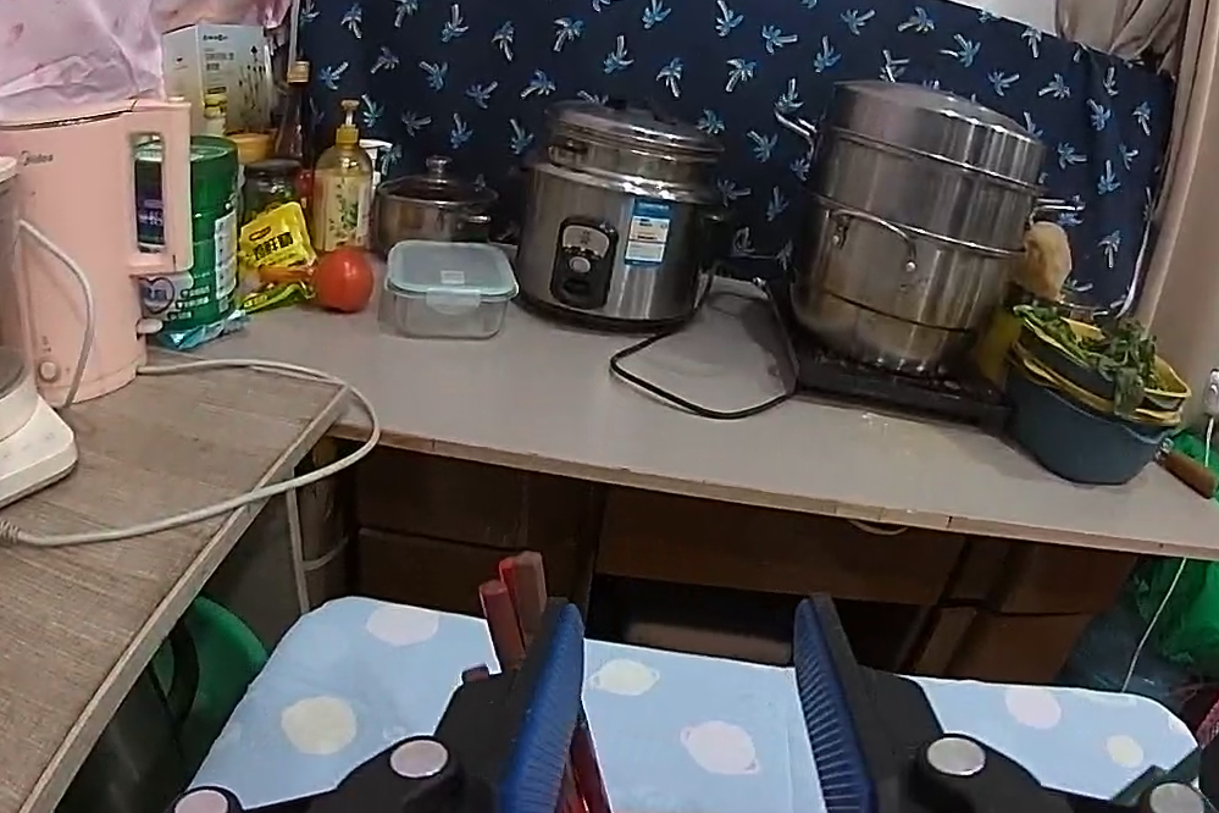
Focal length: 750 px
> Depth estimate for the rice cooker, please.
About 86.2 centimeters from the camera.
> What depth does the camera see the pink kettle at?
Maybe 42.1 centimeters.
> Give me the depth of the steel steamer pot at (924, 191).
The depth is 76.4 centimeters.
